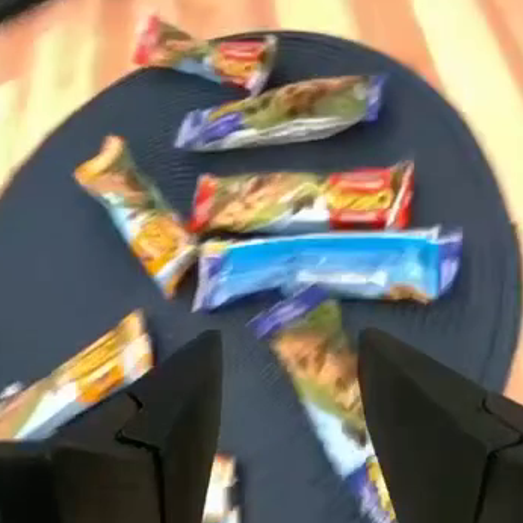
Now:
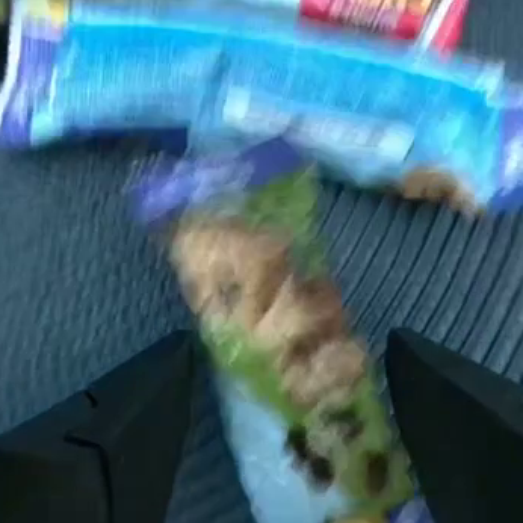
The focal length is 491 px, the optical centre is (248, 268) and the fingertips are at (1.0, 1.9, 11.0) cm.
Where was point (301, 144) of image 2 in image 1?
[332, 284]
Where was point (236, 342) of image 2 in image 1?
[310, 383]
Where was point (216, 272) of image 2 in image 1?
[295, 353]
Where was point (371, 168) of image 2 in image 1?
[371, 289]
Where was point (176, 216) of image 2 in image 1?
[274, 331]
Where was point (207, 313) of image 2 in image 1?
[295, 371]
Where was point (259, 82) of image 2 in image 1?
[311, 260]
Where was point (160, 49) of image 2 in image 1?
[266, 254]
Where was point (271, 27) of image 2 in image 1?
[314, 234]
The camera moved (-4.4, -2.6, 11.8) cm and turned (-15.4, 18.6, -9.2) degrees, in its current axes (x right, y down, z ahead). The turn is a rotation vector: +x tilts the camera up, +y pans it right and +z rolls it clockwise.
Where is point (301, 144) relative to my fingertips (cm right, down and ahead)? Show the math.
Same point in image 1: (332, 284)
Lens distortion: small
With the camera's turn undone = (332, 284) rotated by (15.4, -18.6, 9.2) degrees = (178, 150)
Parallax in x = 178 − 301 = -123 px
Pixels from centre = 178 − 248 = -70 px
Depth = (focal length × move right − pixels from centre × move ahead) / parallax = (491 × (-4.4) − (-70) × 11.8) / (-123) = (-2160.4 − (-826)) / (-123) = -1334.4 / (-123) = 10.8 cm
Right of the camera = (x − centre x) × depth / focal length = (301 − 248) × 10.8 / 491 = 1.2 cm
Down from the camera = (y − centre y) × depth / focal length = (144 − 268) × 10.8 / 491 = -2.7 cm
From the fingertips = (right, down, depth) − fingertips = (1.2, -2.7, 10.8) − (1.0, 1.9, 11.0) = (0.2, -4.6, -0.2) cm
Between the fingers? no
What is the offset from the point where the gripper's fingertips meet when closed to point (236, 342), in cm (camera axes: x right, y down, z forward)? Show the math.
Same point in image 1: (310, 383)
Lens distortion: small
With the camera's turn undone = (310, 383) rotated by (15.4, -18.6, 9.2) degrees = (141, 245)
Parallax in y = 245 − 342 = -97 px
Pixels from centre = 245 − 268 = -23 px
Depth = (focal length × move down − pixels from centre × move ahead) / parallax = (491 × (-2.6) − (-23) × 11.8) / (-97) = (-1276.6 − (-271.4)) / (-97) = -1005.2 / (-97) = 10.4 cm
Right of the camera = (x − centre x) × depth / focal length = (236 − 248) × 10.4 / 491 = -0.3 cm
Down from the camera = (y − centre y) × depth / focal length = (342 − 268) × 10.4 / 491 = 1.6 cm
From the fingertips = (right, down, depth) − fingertips = (-0.3, 1.6, 10.4) − (1.0, 1.9, 11.0) = (-1.3, -0.3, -0.6) cm
Between the fingers? yes
